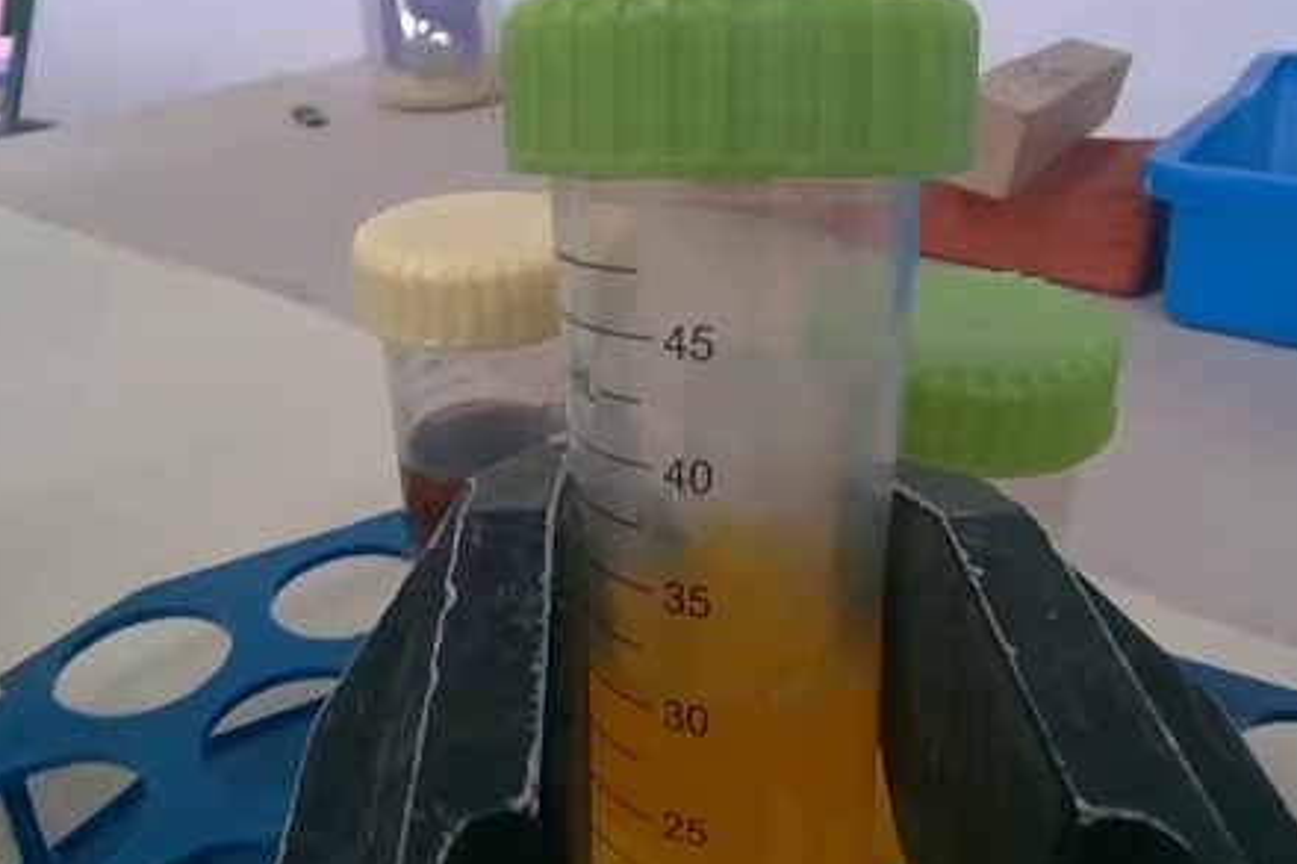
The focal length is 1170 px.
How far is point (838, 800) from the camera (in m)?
0.087
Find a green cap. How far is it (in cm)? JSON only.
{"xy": [691, 78], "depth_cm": 7.0}
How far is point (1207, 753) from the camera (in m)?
0.060
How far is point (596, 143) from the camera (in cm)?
7.3
